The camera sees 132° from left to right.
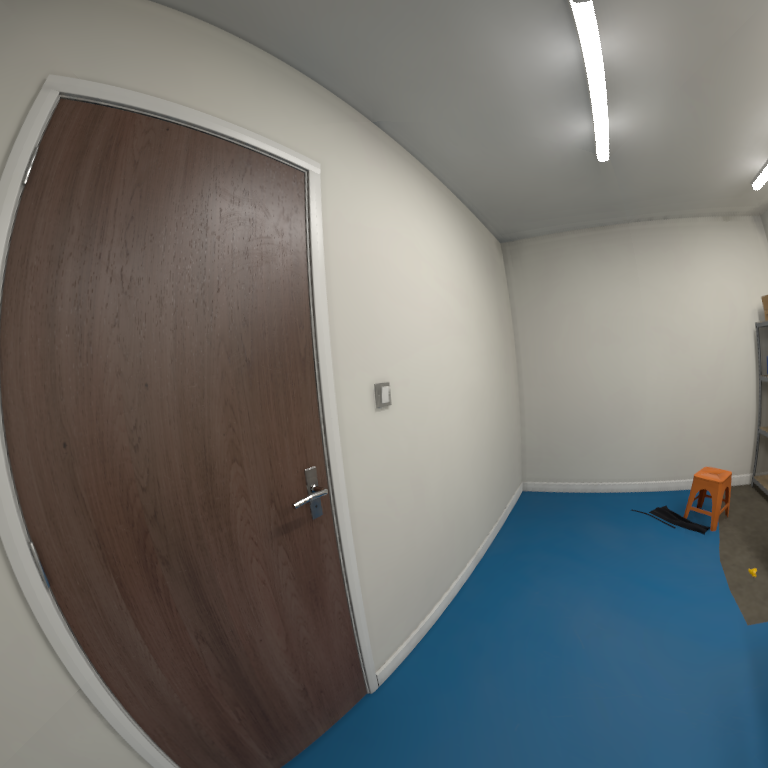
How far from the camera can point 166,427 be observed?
0.570 metres

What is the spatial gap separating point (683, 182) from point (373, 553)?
3032 mm

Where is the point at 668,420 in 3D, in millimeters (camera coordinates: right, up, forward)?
(2569, -330, 2238)

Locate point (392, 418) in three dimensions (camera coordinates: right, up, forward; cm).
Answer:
(3.1, -12.8, 123.4)

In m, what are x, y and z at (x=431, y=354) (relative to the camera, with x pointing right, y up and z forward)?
(0.220, 0.136, 1.530)

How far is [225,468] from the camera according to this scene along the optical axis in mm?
676

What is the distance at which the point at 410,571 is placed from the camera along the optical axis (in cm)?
128.3

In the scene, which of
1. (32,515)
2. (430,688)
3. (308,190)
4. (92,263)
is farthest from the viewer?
(430,688)

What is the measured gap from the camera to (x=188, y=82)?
1.726ft

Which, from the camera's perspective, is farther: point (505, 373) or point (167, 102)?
point (505, 373)

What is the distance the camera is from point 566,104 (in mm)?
1016

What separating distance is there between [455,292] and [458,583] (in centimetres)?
170.1

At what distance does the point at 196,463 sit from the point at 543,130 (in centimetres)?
203.9

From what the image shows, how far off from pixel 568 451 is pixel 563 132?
8.743ft

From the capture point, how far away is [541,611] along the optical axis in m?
1.344

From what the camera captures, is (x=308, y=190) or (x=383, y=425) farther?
(x=383, y=425)

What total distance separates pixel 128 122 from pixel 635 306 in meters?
3.430

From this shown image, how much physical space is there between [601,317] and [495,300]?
1.065m

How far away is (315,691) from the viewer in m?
0.769

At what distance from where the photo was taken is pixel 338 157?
1044 millimetres

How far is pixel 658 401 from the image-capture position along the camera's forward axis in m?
2.292

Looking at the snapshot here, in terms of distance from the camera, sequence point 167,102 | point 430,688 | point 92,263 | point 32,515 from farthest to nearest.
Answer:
point 430,688
point 167,102
point 92,263
point 32,515

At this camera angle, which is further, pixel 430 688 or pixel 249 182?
pixel 430 688
